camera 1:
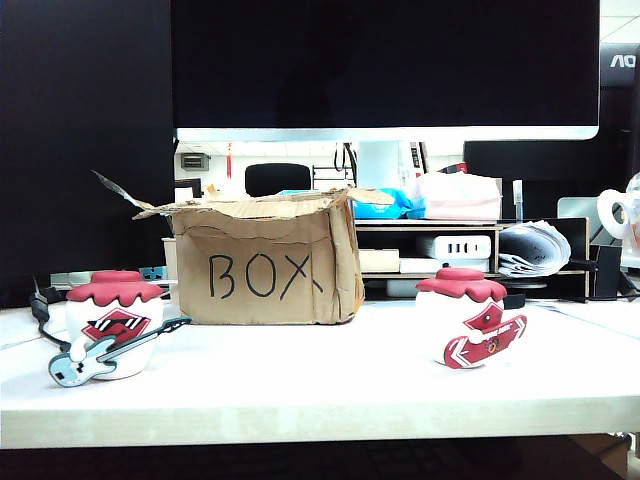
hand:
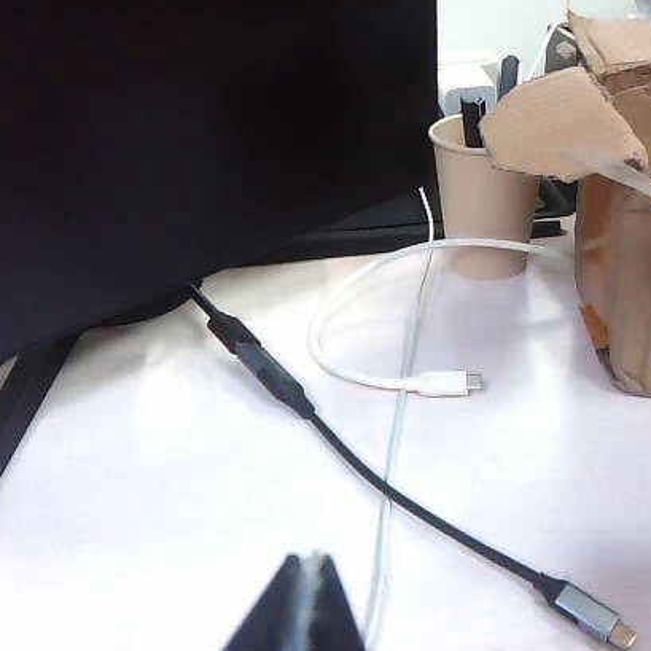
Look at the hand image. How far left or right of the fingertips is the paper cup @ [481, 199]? 6.7 cm to the right
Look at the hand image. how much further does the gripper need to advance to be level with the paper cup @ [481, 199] About 35.6 cm
